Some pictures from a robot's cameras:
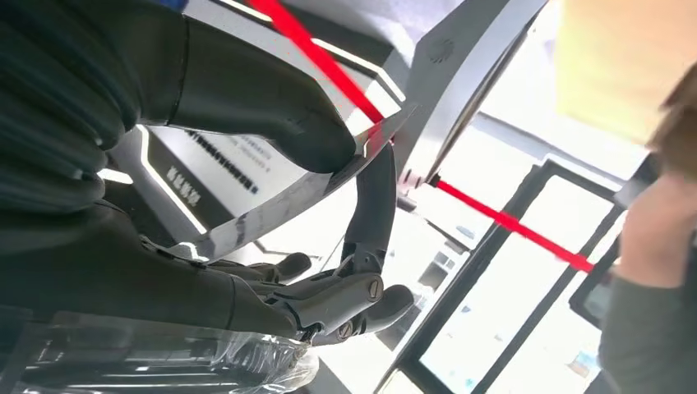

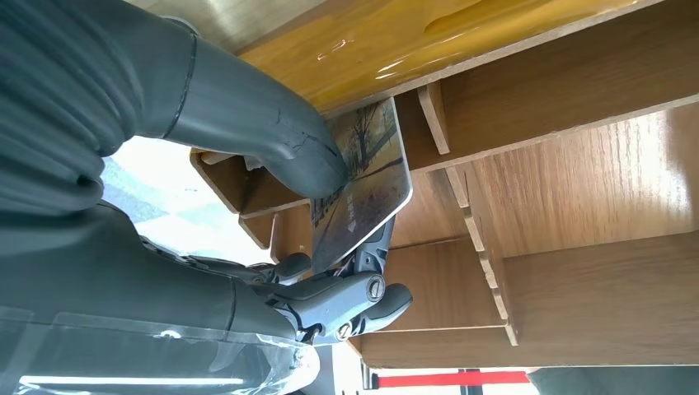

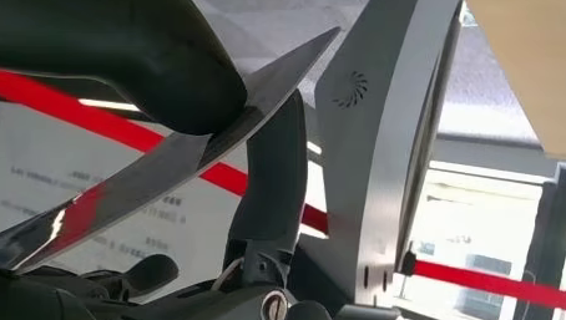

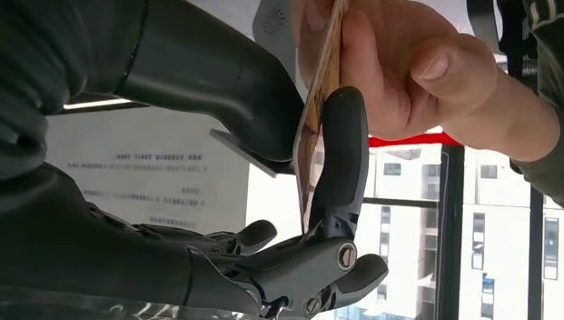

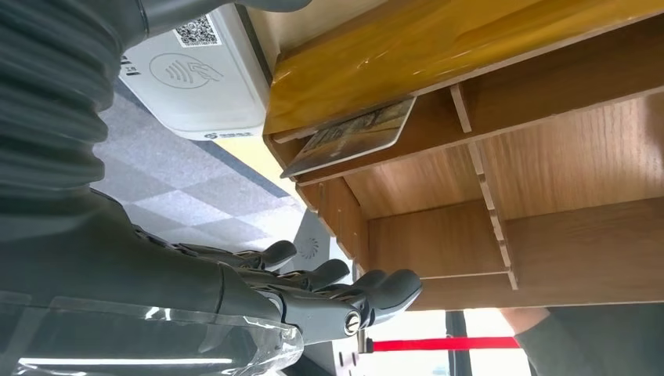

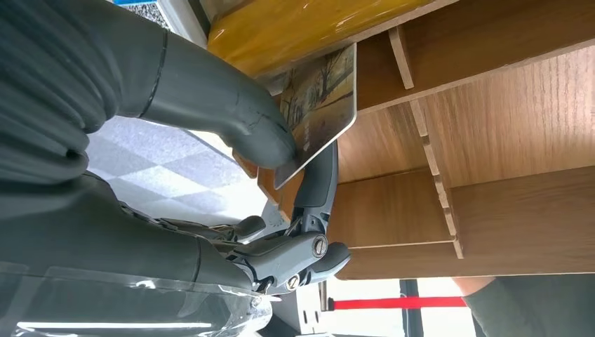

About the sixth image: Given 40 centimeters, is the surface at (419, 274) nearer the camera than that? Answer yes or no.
Yes

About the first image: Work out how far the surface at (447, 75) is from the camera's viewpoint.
Around 114.4 centimeters.

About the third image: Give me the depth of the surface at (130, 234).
Somewhere near 332.0 centimeters.

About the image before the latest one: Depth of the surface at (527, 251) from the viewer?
About 23.5 centimeters.

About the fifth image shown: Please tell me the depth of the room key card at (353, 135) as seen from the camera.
I'd estimate 14.9 centimeters.

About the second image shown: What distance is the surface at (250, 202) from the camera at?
Roughly 19.4 centimeters from the viewpoint.

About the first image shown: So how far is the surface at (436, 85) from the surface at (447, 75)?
Around 4.7 centimeters.

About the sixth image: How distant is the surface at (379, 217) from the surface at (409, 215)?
They're about 2.3 centimeters apart.

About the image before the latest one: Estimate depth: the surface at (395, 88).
I'd estimate 15.5 centimeters.

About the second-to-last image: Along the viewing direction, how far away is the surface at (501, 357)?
The surface at (501, 357) sits about 284.3 centimeters away.

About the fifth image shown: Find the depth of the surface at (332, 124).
The camera is 17.3 centimeters from the surface at (332, 124).

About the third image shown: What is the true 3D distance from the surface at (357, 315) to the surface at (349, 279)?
Close to 7.7 centimeters.

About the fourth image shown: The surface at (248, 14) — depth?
The surface at (248, 14) sits about 236.9 centimeters away.

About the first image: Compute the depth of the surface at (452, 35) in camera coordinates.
Maybe 116.0 centimeters.

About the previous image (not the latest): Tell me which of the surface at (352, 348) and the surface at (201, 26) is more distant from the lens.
The surface at (352, 348) is further.

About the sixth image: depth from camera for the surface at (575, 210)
The surface at (575, 210) sits about 20.1 centimeters away.

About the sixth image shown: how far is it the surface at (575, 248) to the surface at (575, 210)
Somewhere around 2.6 centimeters.

